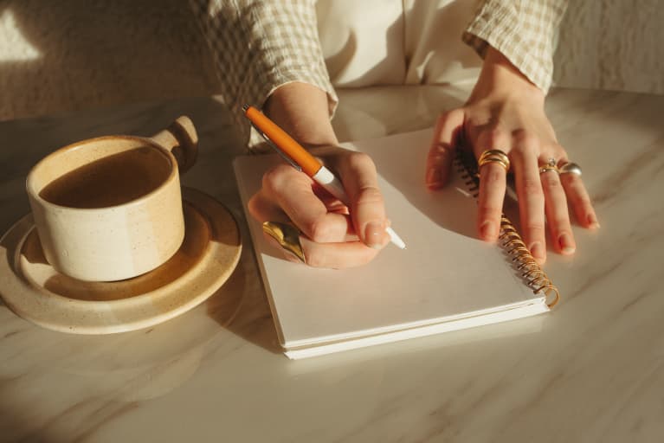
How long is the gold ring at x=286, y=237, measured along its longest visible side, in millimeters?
31 millimetres
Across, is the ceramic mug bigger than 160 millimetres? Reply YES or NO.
NO
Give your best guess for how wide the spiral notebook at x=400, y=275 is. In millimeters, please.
147 millimetres
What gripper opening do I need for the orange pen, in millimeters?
10 millimetres
